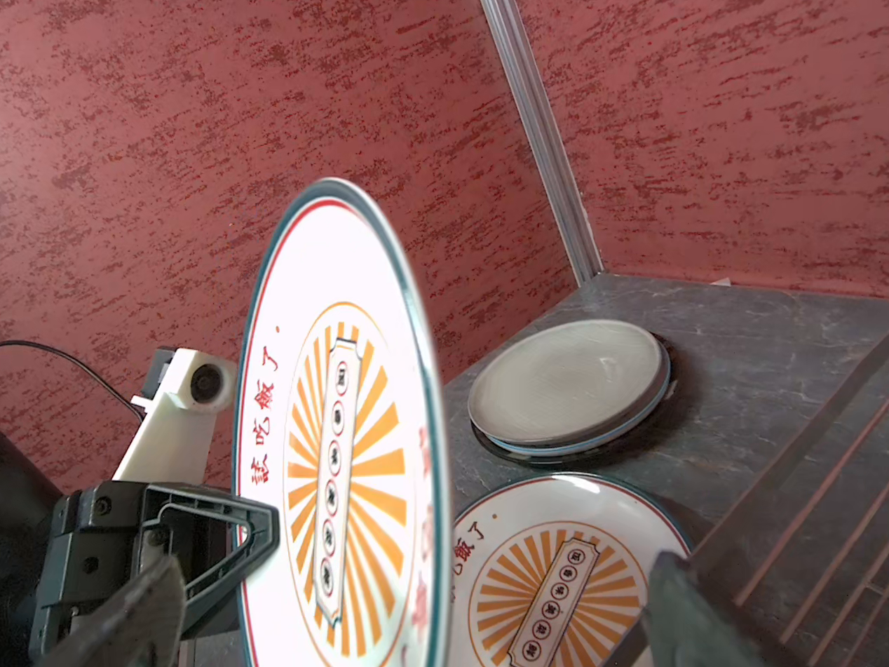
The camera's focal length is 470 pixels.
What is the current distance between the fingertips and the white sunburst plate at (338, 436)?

The fingertips are 7.1 cm from the white sunburst plate at (338, 436).

